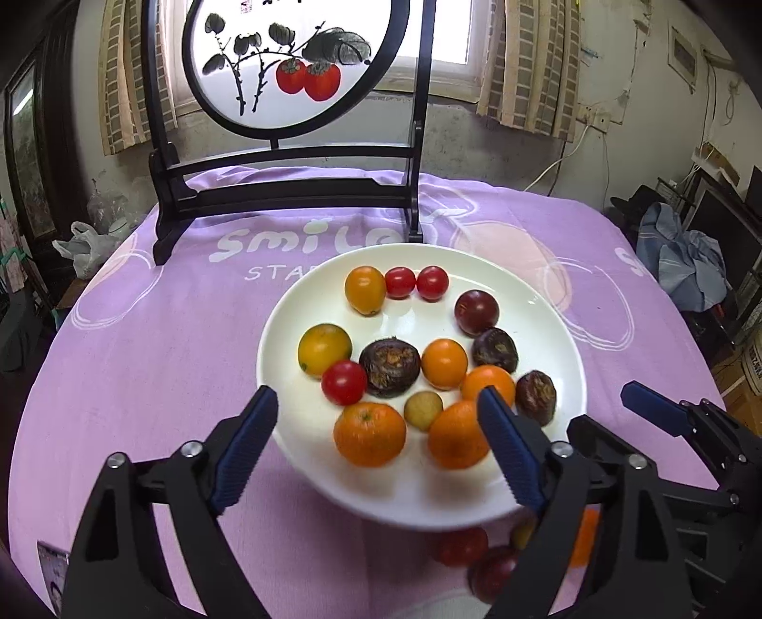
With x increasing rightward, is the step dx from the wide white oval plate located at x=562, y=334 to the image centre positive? no
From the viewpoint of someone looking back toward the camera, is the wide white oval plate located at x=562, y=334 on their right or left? left
